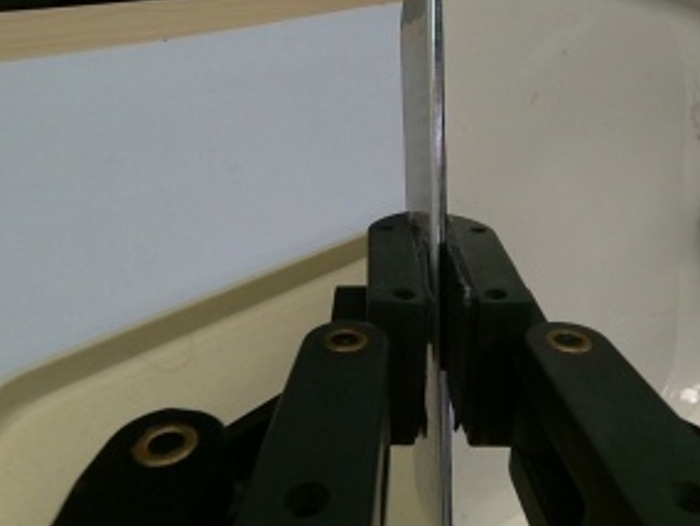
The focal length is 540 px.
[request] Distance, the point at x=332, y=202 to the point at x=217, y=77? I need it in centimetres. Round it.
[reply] Looks like 13 cm.
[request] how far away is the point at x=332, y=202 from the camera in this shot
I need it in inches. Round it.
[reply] Roughly 12 in.
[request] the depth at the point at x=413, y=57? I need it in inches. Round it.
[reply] I'd estimate 4 in.
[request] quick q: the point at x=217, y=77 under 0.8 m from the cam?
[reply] yes
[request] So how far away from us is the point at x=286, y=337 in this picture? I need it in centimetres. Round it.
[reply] 23 cm from the camera.
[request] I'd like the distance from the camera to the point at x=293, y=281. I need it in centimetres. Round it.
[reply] It's 25 cm away.
